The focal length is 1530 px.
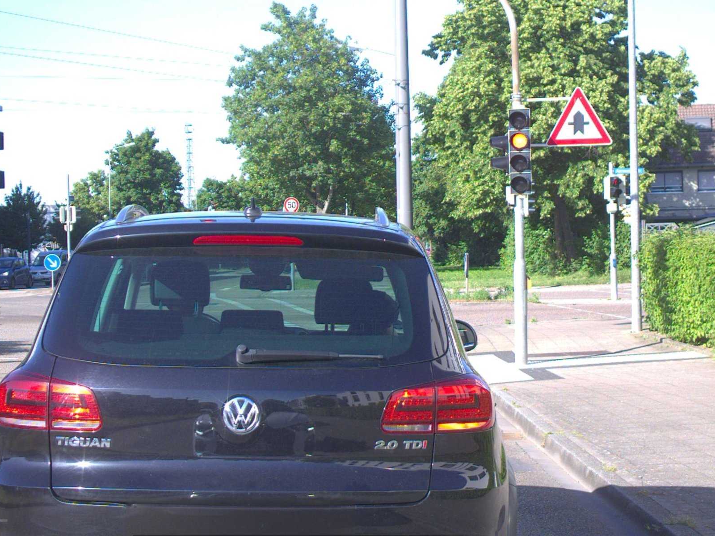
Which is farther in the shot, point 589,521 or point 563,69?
point 563,69

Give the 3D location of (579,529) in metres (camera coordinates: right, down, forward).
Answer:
(1.25, 1.47, 8.69)

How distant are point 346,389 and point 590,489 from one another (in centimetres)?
582

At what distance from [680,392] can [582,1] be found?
36.5 meters

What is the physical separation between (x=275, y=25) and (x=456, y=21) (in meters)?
20.8

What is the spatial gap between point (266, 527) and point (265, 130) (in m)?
62.6

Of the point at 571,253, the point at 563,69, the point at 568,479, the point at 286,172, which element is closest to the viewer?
the point at 568,479

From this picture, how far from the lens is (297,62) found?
69585mm

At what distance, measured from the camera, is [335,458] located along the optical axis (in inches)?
184

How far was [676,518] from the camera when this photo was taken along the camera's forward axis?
827cm

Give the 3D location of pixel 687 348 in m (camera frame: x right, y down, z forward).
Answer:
(4.51, 1.09, 20.94)

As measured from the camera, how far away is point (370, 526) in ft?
15.3

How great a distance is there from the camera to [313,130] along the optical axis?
65967mm

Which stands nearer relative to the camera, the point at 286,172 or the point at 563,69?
the point at 563,69

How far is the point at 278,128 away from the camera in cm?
6687

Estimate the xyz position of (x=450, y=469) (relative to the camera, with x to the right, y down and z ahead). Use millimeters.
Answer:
(283, 611, 4676)

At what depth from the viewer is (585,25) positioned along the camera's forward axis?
49.2 metres

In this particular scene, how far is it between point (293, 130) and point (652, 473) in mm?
59078

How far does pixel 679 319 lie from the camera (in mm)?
21936

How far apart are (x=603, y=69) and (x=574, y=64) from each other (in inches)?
35.9

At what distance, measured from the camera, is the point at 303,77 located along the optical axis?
67.3 meters

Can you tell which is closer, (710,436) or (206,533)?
(206,533)

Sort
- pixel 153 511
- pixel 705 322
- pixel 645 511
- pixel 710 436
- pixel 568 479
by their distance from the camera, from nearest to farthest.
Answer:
1. pixel 153 511
2. pixel 645 511
3. pixel 568 479
4. pixel 710 436
5. pixel 705 322
